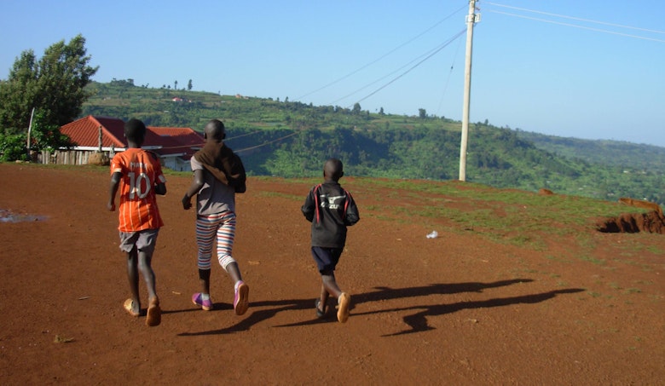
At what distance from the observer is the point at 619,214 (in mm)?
14711

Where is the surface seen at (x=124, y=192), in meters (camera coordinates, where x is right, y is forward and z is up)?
(-1.83, 5.27, 0.01)

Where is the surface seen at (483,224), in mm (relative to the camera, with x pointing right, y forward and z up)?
(3180, 12578, -663)

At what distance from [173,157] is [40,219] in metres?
31.9

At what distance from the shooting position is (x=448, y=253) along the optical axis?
9.57 metres

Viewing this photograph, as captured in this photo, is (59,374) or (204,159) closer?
(59,374)

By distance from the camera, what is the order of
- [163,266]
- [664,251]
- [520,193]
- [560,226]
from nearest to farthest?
[163,266]
[664,251]
[560,226]
[520,193]

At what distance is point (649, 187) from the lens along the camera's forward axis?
69.2m

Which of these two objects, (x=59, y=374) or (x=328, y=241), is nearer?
(x=59, y=374)

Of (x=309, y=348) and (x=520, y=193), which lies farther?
(x=520, y=193)

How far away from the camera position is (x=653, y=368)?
5.38m

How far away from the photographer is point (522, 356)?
536 centimetres

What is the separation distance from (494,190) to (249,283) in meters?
13.9

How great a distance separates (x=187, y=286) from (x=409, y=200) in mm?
10153

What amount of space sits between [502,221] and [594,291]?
537 centimetres

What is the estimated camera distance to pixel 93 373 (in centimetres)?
434

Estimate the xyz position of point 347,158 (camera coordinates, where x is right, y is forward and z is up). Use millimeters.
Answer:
(1807, 72500, 4131)

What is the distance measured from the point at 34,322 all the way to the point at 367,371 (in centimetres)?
292

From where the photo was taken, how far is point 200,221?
5.63 meters

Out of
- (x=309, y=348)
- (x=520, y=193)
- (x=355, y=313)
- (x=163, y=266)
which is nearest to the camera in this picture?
(x=309, y=348)

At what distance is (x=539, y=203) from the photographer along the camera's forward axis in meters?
16.4

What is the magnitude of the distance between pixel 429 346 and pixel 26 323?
3.54 metres

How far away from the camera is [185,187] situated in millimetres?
15617
